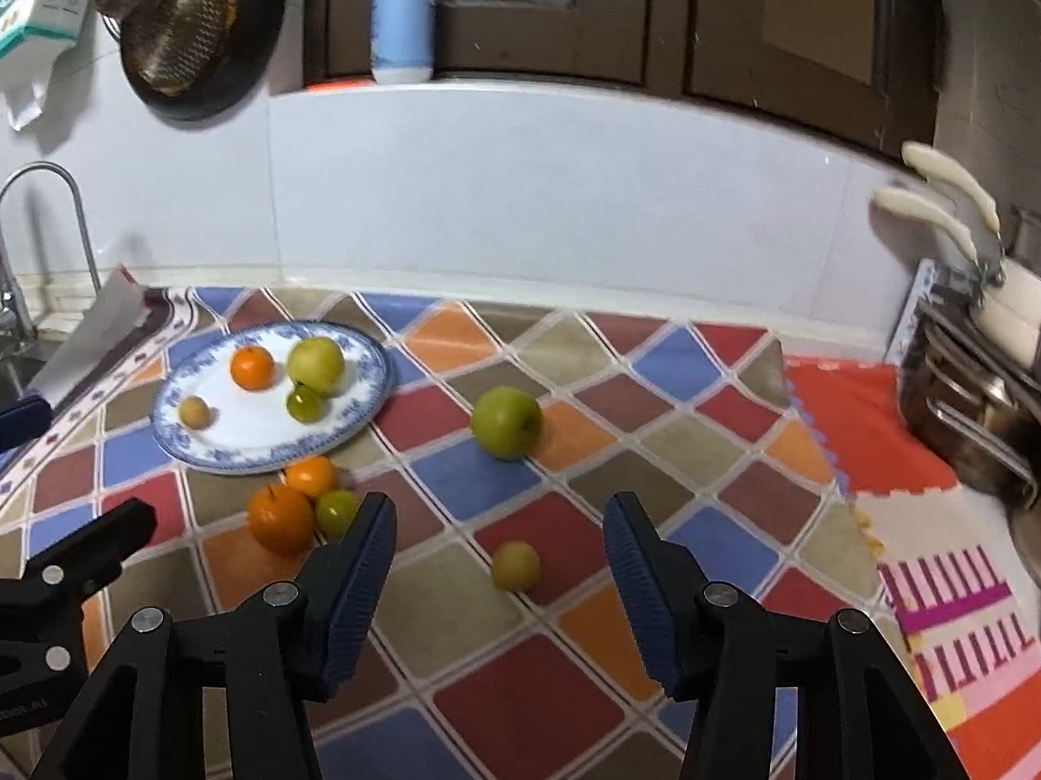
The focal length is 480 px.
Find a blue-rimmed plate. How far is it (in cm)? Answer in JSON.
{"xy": [253, 435], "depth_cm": 33.1}
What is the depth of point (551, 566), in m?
0.259
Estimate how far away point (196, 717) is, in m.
0.052
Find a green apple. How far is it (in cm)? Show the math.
Location: (508, 421)
Edges: (495, 457), (517, 389)
Span in pixels = sqrt((517 - 495)^2 + (457 - 389)^2) = 71 px
True span: about 4.8 cm
Depth = focal length * true span / span in pixels = 480 * 4.8 / 71 = 32.5 cm
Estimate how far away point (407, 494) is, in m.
0.301
